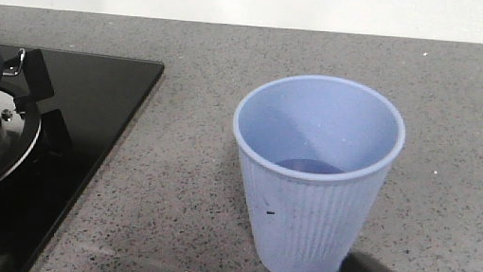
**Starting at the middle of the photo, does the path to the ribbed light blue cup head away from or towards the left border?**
away from

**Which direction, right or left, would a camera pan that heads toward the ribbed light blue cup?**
right

